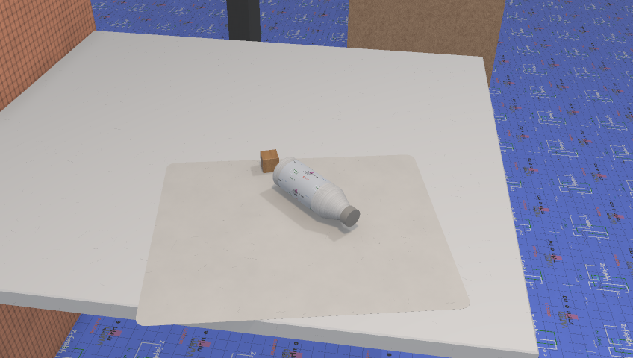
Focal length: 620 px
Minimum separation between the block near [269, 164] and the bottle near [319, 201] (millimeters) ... 38 mm
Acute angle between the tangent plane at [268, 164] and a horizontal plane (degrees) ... 90 degrees
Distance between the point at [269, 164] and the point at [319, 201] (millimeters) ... 163 mm
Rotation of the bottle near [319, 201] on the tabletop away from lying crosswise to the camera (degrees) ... 49 degrees
